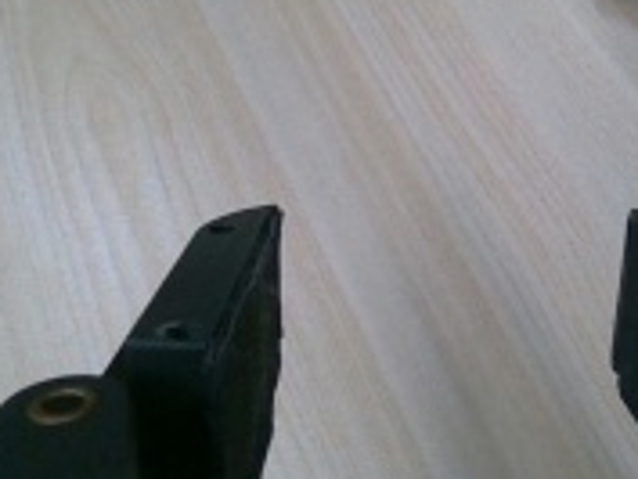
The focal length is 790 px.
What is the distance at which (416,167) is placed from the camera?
0.186m

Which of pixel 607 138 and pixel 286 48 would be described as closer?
pixel 607 138

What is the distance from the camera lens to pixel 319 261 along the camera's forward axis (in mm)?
184

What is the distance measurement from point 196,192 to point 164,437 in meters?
0.126

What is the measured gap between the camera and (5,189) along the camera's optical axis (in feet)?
0.688

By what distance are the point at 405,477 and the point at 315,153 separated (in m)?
0.079

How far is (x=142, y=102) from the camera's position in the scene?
0.208 meters

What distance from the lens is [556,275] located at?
6.72 inches

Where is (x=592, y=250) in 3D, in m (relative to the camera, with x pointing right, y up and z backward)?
(0.061, -0.002, -0.170)

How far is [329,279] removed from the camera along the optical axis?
0.599 feet

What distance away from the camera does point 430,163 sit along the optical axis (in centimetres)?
18.5

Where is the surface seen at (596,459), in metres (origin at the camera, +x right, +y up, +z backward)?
(0.057, -0.045, -0.158)

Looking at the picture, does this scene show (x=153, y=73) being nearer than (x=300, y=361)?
No

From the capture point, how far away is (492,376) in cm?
16.8

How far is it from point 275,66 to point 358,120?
0.028m

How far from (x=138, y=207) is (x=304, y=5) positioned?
0.224ft

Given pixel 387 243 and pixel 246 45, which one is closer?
pixel 387 243

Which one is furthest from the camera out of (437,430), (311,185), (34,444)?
(311,185)

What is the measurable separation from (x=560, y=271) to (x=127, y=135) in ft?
0.374

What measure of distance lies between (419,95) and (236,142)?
48mm

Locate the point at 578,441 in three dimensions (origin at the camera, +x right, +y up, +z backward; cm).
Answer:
(5.4, -4.2, -16.0)

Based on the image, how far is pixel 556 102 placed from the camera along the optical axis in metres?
0.182

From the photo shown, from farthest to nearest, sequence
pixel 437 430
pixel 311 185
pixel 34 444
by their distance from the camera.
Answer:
pixel 311 185 > pixel 437 430 > pixel 34 444
